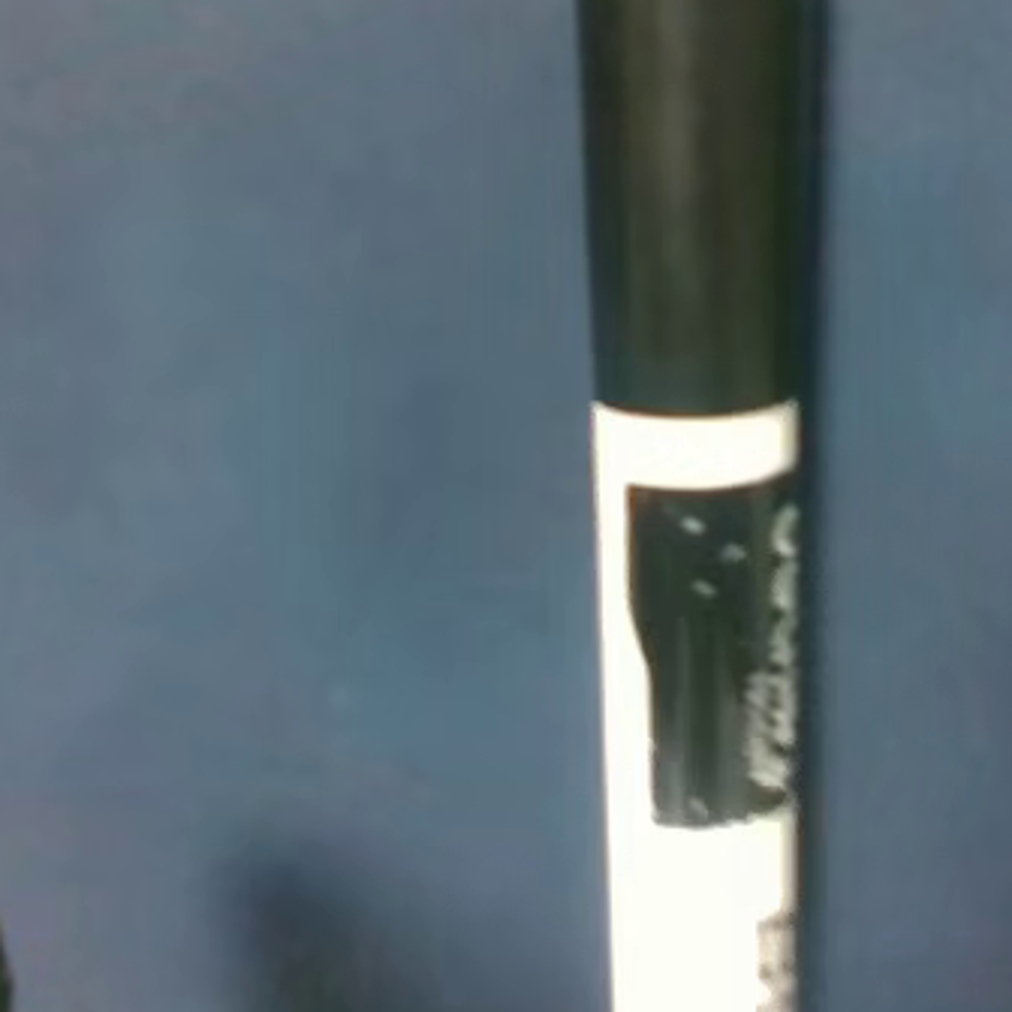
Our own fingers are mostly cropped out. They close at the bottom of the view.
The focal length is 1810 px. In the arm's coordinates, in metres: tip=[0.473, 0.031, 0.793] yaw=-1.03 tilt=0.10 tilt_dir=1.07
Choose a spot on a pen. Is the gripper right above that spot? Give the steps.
Pen: at (697, 558)
Where the gripper would land: (702, 826)
Offset right in the picture ≈ -0.001 m
Offset up in the picture ≈ 0.022 m
Picture right, in the arm's axes = (cos(yaw), sin(yaw)) = (cos(-1.03), sin(-1.03)) = (0.515, -0.857)
Picture up, in the arm's axes = (-sin(yaw), cos(yaw)) = (0.857, 0.515)
Move = offset right × picture right + offset up × picture up = -0.001 × (0.515, -0.857) + 0.022 × (0.857, 0.515) = (0.018, 0.012) m
New position = tip + move = (0.473, 0.031) + (0.018, 0.012) = (0.491, 0.043) m
Distance to move = √(0.018² + 0.012²) = 0.022 m
Lined up (within 0.02 m)? 0.022 ≥ 0.02, so no
